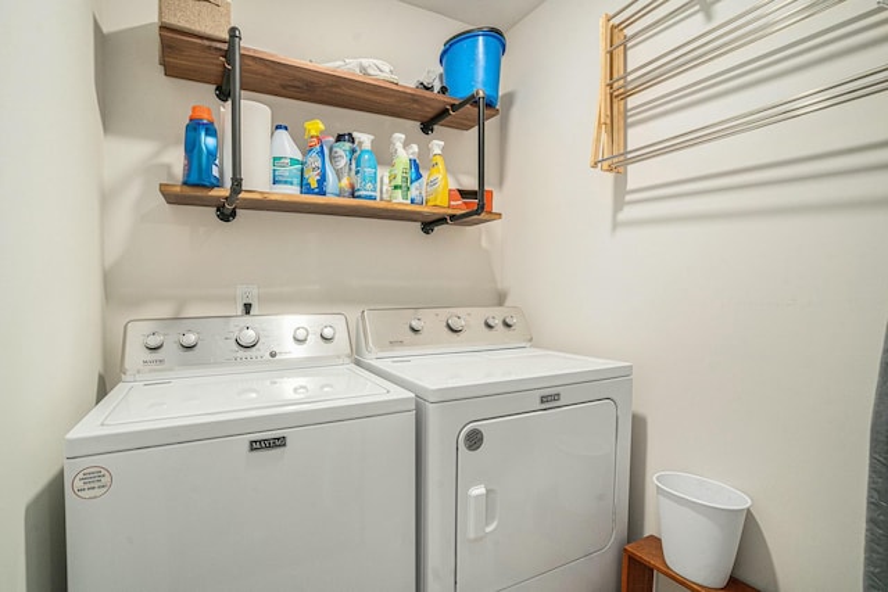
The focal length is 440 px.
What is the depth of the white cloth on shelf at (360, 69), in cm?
166.5
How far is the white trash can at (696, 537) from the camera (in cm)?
120.4
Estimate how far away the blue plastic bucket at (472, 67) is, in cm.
181.2
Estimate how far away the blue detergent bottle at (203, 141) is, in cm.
134.0
